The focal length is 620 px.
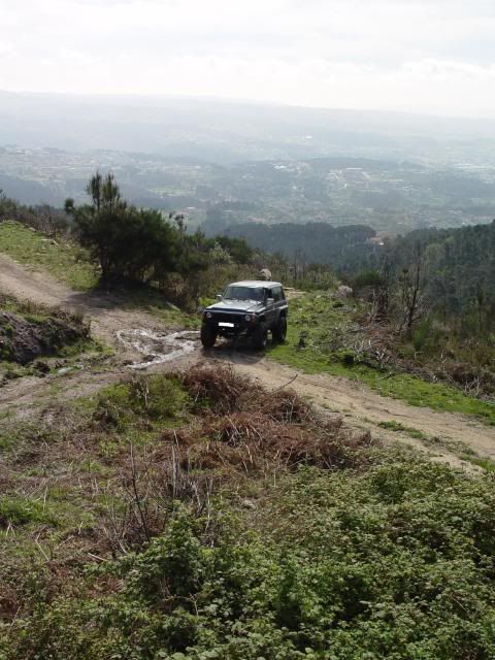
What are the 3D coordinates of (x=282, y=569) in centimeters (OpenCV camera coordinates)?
(32, 223, 572)

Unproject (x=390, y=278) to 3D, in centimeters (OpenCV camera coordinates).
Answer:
(775, -277, 3338)

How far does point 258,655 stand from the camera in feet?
15.6

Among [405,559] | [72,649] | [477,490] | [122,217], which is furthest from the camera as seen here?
[122,217]

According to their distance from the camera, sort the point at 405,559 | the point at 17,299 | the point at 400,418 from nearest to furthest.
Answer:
the point at 405,559, the point at 400,418, the point at 17,299

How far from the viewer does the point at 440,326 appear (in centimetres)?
2375

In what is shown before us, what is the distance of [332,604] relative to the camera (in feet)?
18.6

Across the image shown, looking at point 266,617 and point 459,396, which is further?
point 459,396

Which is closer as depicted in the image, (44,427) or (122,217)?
(44,427)

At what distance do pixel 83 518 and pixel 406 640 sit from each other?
4182 millimetres

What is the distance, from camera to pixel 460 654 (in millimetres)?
5035

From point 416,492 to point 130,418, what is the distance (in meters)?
5.39

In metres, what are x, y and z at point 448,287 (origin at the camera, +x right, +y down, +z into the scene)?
(23.86, -5.09, 73.19)

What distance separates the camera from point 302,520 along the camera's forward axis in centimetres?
734

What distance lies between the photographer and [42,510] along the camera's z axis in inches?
303

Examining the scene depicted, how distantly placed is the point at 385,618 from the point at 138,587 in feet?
7.46

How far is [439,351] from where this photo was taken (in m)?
19.1

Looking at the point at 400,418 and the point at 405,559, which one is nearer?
the point at 405,559

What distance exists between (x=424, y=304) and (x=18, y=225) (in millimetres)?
21176

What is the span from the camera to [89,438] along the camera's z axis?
10.2m

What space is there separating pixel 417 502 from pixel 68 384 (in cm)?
766

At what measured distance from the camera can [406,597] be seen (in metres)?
5.84

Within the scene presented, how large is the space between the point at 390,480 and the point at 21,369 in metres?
8.11
